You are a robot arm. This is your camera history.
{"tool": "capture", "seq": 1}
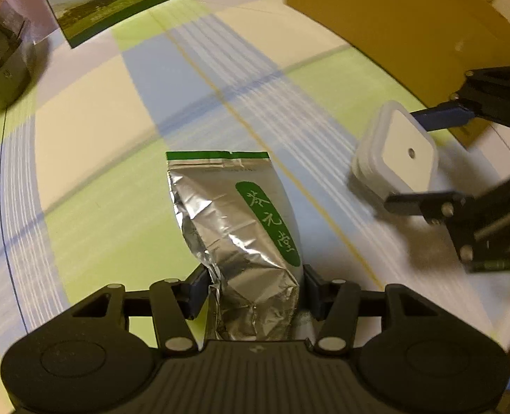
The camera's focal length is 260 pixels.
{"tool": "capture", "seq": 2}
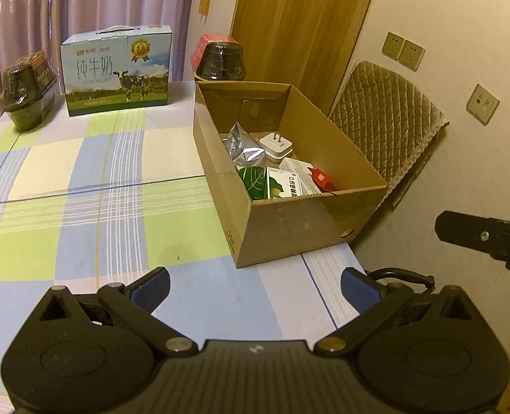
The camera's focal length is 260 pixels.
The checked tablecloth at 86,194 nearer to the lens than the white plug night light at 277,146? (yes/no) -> Yes
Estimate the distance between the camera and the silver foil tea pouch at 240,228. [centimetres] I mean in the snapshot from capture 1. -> 11.8
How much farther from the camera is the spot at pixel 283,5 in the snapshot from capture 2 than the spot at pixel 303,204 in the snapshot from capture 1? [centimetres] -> 43.7
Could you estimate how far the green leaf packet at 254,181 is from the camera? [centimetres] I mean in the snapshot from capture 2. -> 36.6
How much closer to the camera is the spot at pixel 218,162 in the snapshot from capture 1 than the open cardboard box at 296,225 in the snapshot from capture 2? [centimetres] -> 17.9
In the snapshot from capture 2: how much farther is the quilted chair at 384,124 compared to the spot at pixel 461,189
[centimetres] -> 15.2
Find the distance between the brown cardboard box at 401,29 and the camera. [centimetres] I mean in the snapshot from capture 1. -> 19.4
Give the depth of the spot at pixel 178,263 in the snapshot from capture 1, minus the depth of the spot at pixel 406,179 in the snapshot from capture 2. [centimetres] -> -56.2
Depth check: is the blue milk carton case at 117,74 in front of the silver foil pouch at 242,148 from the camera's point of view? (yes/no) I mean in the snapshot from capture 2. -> No
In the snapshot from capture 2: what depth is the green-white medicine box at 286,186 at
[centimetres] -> 38.7
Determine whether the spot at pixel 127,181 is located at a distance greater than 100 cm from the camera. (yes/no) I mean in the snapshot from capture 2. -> No
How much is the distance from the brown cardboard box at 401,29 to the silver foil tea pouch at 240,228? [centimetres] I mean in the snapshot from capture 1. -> 26.3
